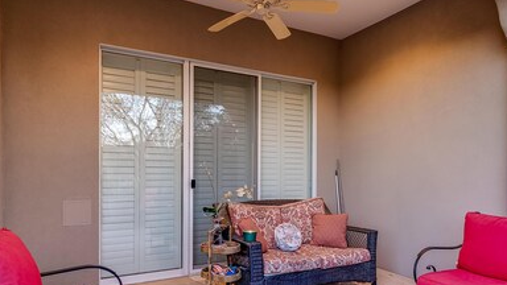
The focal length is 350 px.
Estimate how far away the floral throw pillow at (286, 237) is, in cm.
347.7
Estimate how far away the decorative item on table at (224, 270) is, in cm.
311.2
